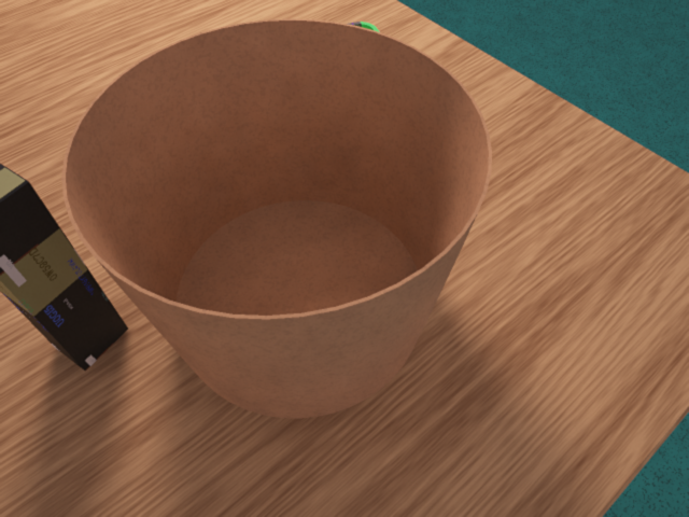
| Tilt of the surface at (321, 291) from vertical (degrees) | 90° |
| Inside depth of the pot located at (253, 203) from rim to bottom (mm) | 121 millimeters |
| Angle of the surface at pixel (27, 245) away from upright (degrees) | 0° |
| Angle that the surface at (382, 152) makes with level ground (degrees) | 84° |
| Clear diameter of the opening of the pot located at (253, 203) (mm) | 168 millimeters |
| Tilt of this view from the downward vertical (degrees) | 36° |
